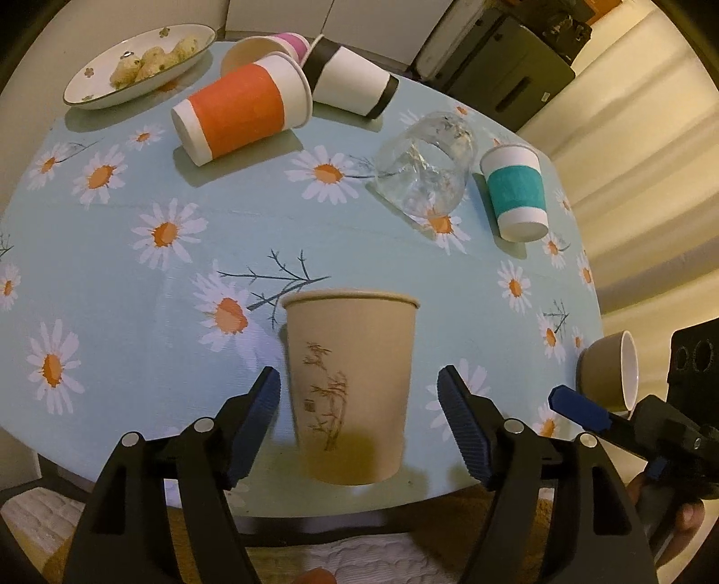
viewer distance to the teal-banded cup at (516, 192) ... 0.23 meters.
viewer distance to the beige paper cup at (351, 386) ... 0.11 meters.
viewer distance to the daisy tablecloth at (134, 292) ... 0.13 meters.
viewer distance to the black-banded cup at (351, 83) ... 0.20 meters.
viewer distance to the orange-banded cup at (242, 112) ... 0.14 meters.
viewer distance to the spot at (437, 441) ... 0.18 meters.
